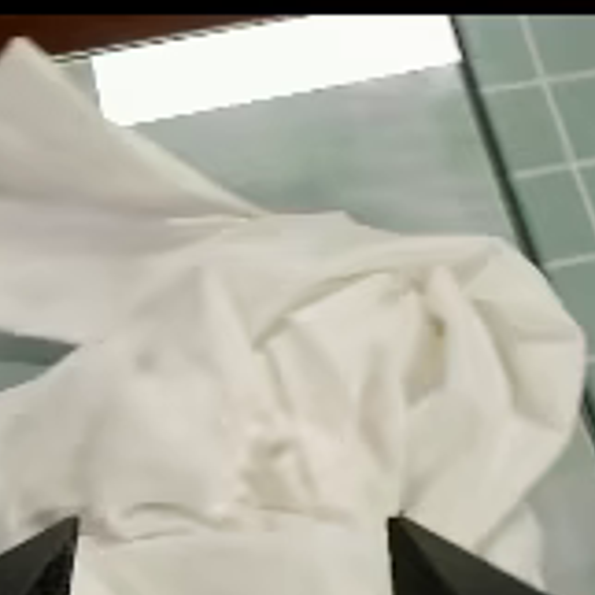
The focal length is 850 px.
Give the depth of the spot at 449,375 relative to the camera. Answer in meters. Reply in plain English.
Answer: From the lens, the spot at 449,375 is about 0.392 m away.
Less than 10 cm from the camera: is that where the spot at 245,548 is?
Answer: no
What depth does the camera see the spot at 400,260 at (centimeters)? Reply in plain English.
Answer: Seen from the camera, the spot at 400,260 lies at a depth of 40.2 cm.
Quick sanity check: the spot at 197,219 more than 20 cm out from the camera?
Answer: yes
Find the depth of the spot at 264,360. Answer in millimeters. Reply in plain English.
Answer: The camera is separated from the spot at 264,360 by 377 mm.
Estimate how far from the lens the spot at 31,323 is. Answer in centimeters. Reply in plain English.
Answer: Relative to the camera, the spot at 31,323 sits at a depth of 37.0 cm.
